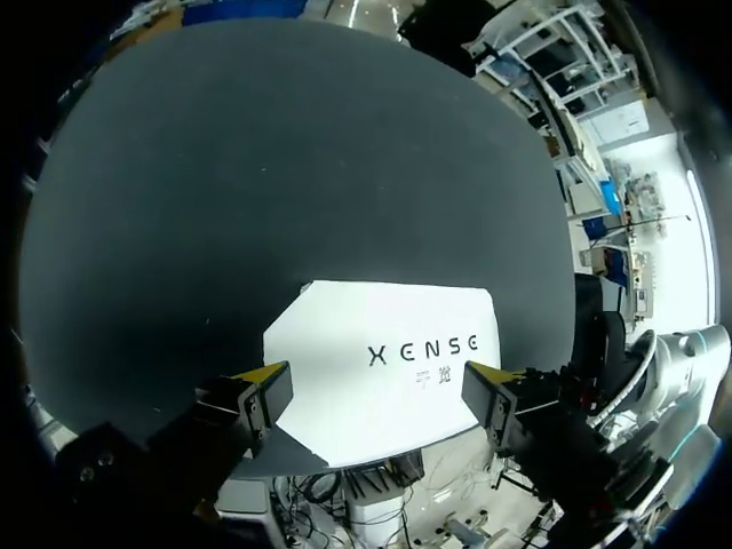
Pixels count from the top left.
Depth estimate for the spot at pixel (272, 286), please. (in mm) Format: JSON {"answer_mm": 198}
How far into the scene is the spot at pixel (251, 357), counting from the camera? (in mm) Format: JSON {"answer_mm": 184}
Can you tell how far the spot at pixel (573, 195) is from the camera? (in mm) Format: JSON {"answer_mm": 2358}
